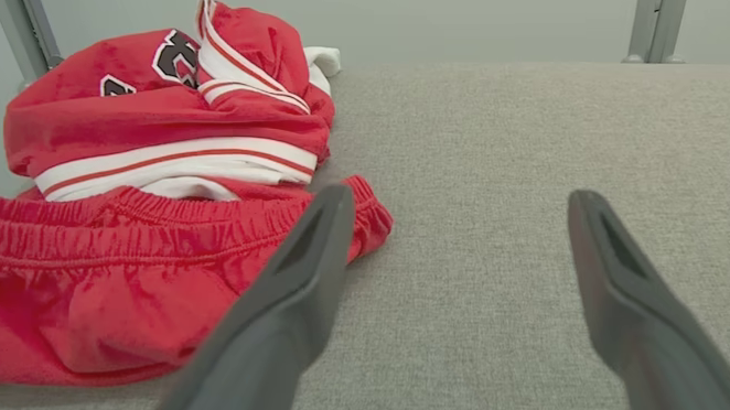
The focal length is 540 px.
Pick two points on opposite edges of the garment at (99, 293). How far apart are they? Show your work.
Physical size ≈ 8.5 cm
Edge pixels: (95, 197), (103, 385)
Size in the image = √((103 - 95)² + (385 - 197)²) = 188 px
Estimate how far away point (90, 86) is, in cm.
33.6
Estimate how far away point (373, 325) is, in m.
0.254
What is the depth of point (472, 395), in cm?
22.8
